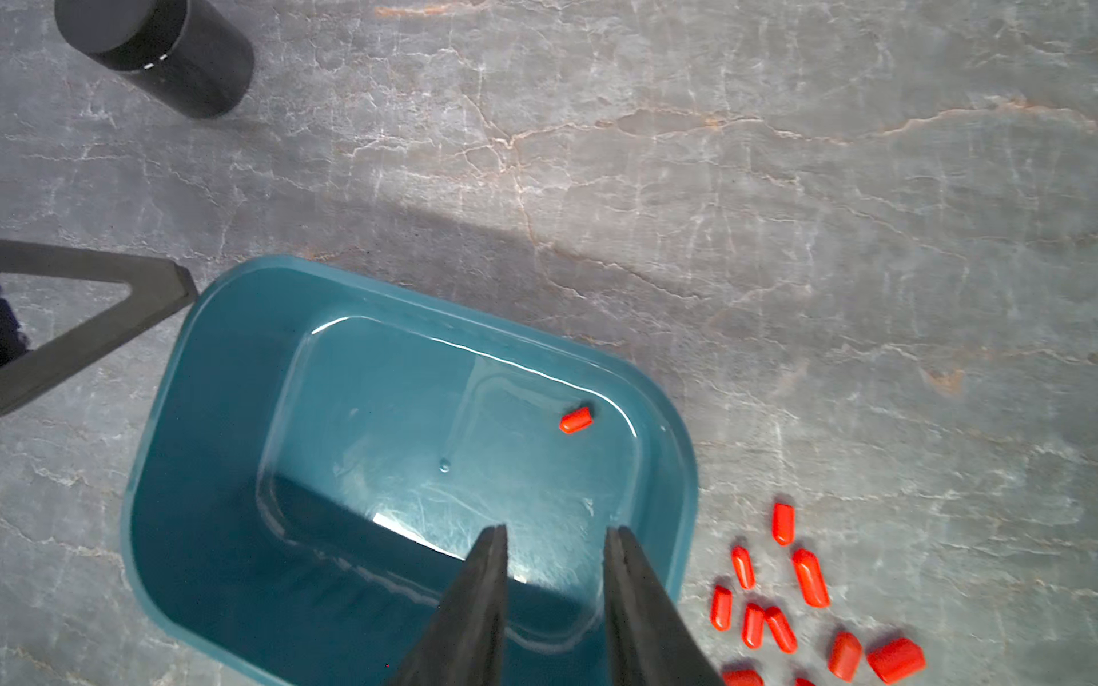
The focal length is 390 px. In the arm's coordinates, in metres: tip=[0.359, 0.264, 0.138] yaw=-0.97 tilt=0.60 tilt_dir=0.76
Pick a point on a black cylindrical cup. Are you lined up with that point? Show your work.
Black cylindrical cup: at (161, 52)
Spot straight below the gripper: (577, 462)
Gap right in the image ≈ -0.226 m
Gap up in the image ≈ 0.207 m
Image right, in the arm's axes = (cos(yaw), sin(yaw)) = (cos(-0.97), sin(-0.97)) = (0.565, -0.825)
Image up, in the arm's axes = (-sin(yaw), cos(yaw)) = (0.825, 0.565)
Move = gap right × image right + gap up × image up = -0.226 × (0.565, -0.825) + 0.207 × (0.825, 0.565) = (0.043, 0.303) m
Goal = tip + move = (0.359, 0.264) + (0.043, 0.303) = (0.402, 0.567) m
Length of the move = √(0.043² + 0.303²) = 0.306 m
Lined up (within 0.02 m)? 0.306 ≥ 0.02, so no
